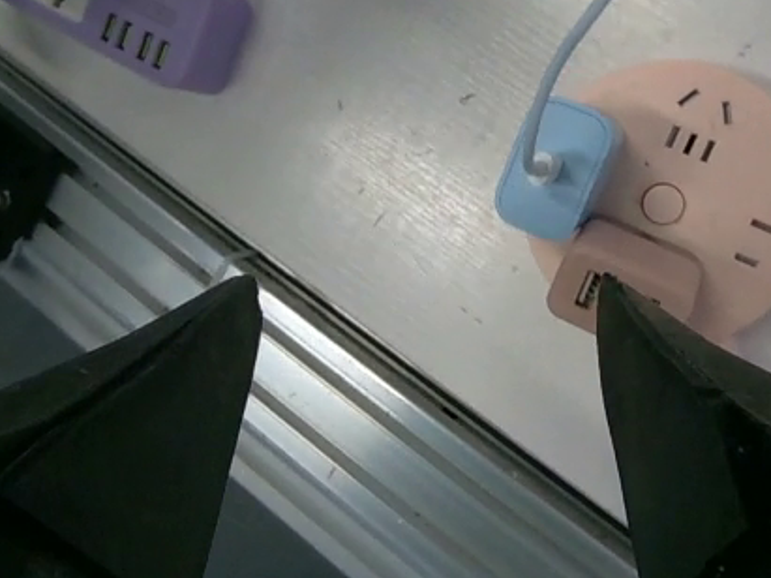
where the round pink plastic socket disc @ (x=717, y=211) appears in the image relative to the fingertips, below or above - above
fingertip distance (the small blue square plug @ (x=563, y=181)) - 0.09 m
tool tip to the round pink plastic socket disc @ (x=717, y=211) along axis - 0.08 m
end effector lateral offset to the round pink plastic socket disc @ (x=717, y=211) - 0.10 m right
